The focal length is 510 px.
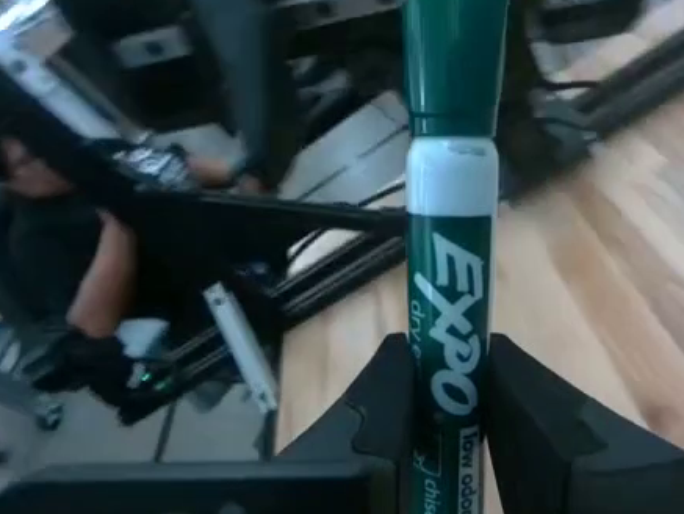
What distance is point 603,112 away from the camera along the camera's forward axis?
493mm

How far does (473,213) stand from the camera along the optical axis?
8.3 centimetres

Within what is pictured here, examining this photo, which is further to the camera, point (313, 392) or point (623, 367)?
point (313, 392)

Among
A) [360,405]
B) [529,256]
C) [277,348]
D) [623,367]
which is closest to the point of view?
[360,405]

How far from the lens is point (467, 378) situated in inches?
3.44

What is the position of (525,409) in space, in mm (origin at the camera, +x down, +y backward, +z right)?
(22, -70, 26)

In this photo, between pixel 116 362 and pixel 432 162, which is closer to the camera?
pixel 432 162

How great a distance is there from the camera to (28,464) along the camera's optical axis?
3.017 meters

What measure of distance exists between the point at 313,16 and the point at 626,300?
0.319 meters

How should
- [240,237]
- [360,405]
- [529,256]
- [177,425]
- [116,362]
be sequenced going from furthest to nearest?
1. [177,425]
2. [116,362]
3. [240,237]
4. [529,256]
5. [360,405]

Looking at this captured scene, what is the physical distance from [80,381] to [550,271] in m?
0.592

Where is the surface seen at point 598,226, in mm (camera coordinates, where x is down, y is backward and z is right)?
(-27, -426, 227)

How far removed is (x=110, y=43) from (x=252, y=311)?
1.500 feet

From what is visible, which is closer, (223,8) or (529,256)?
(223,8)

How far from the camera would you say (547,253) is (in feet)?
1.462

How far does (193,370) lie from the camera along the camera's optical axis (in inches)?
26.97

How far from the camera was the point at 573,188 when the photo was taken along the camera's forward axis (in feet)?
1.567

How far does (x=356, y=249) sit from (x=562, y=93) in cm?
29.6

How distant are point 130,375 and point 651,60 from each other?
73.9 centimetres

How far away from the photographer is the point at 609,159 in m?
0.471

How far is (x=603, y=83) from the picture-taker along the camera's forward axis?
0.521 m

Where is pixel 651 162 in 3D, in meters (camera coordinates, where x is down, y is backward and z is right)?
(-0.087, -0.434, 0.282)

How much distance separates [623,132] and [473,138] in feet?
1.608
